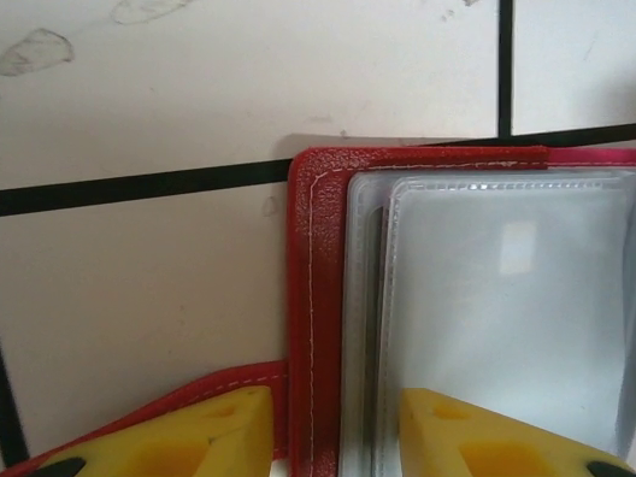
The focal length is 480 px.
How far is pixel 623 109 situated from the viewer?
0.359 ft

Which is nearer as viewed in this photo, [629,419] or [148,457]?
[148,457]

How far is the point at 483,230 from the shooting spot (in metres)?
0.092

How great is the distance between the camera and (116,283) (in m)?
0.080

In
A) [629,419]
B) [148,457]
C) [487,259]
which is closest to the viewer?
[148,457]

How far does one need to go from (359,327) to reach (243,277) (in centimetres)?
2.4

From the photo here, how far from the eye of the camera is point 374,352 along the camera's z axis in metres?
0.094

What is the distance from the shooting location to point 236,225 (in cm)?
8.5

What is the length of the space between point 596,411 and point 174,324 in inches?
3.93

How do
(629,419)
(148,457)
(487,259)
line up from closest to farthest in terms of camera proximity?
(148,457) < (487,259) < (629,419)

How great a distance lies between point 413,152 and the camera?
9.1 centimetres

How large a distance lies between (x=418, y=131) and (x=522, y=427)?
55mm

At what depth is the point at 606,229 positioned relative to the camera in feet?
0.335

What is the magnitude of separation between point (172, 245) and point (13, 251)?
2.4 cm

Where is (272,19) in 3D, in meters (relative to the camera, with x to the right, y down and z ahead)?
(-0.008, -0.037, 0.079)

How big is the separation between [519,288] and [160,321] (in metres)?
0.071

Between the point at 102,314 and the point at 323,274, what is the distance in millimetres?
39

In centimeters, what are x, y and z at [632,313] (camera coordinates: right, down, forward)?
(7.6, 1.8, 11.3)

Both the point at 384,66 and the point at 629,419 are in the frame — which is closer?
the point at 384,66

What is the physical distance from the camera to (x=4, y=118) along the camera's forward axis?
70mm

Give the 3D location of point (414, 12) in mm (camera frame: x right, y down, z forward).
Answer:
(18, -42, 87)

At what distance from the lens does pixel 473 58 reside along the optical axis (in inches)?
3.68

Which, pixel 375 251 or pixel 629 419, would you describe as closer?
pixel 375 251
